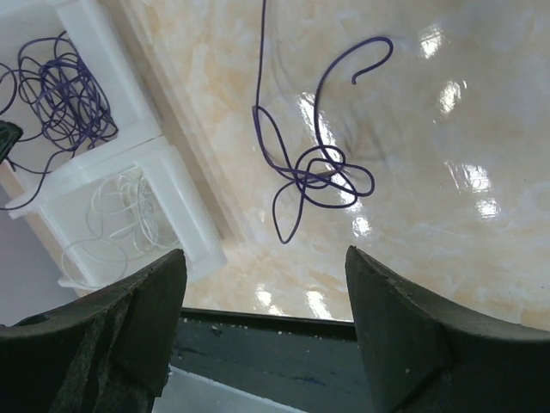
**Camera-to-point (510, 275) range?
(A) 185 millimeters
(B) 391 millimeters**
A

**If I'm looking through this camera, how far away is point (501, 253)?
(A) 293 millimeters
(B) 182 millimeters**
B

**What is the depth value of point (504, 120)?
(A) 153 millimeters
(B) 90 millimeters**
A

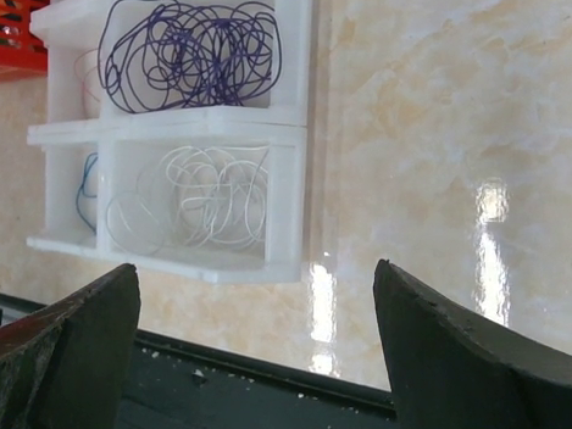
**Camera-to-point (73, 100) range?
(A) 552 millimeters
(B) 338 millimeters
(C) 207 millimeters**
A

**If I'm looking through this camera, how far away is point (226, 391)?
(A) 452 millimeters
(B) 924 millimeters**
A

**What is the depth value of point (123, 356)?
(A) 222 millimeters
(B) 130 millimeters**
B

